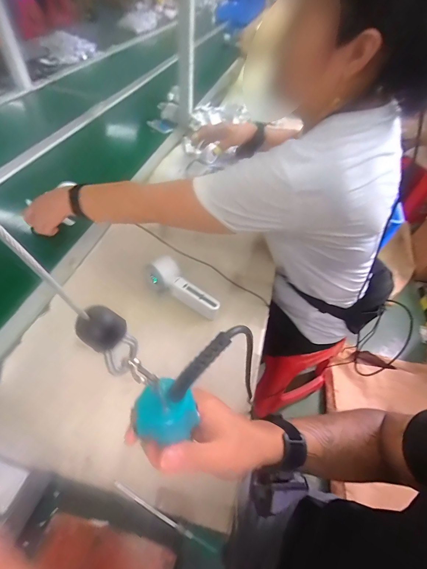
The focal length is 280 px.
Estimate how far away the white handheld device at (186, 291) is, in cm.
52.6
